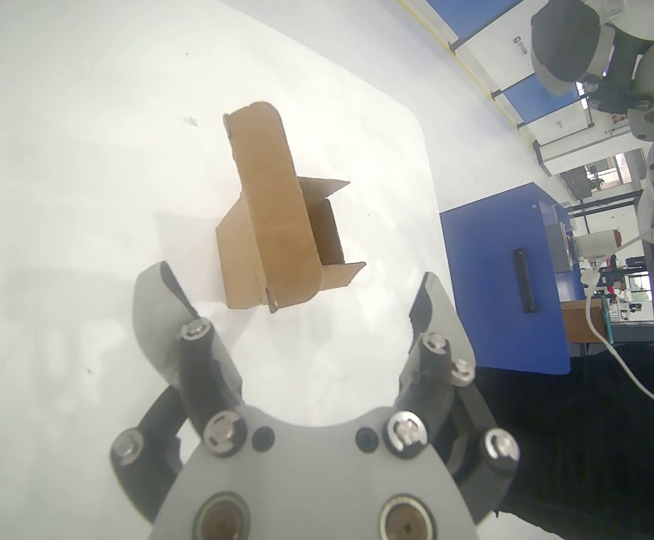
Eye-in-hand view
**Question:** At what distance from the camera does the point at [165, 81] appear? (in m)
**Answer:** Somewhere near 0.223 metres.

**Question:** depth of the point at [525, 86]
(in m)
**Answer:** It's roughly 3.273 metres from the lens.

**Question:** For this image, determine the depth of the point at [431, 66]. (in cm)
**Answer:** About 236.2 centimetres.

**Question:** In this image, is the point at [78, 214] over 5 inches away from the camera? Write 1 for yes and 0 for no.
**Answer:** 1

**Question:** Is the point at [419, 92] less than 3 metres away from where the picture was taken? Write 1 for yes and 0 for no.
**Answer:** 1

